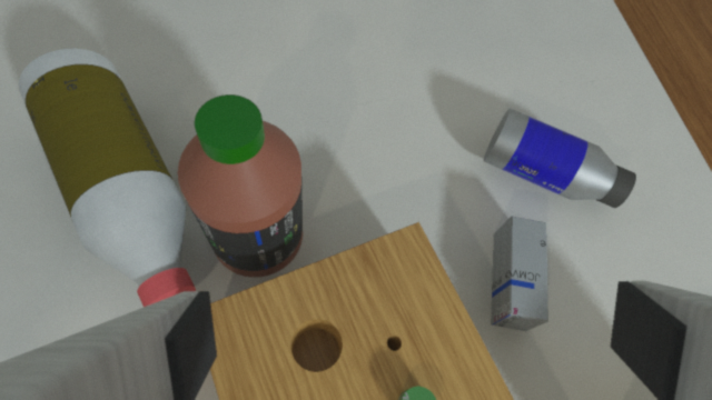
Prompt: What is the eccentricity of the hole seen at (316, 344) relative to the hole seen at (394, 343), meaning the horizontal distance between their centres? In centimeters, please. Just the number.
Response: 4

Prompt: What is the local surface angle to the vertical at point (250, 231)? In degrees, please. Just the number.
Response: 0

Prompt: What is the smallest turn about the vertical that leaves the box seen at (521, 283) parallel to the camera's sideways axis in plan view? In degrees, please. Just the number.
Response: 81

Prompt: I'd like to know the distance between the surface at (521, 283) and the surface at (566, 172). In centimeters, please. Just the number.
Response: 9

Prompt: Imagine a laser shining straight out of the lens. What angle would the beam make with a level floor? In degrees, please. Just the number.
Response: 64

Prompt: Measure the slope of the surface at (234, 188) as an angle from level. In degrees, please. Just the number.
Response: 55

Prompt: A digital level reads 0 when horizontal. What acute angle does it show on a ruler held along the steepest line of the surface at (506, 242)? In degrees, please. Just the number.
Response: 88

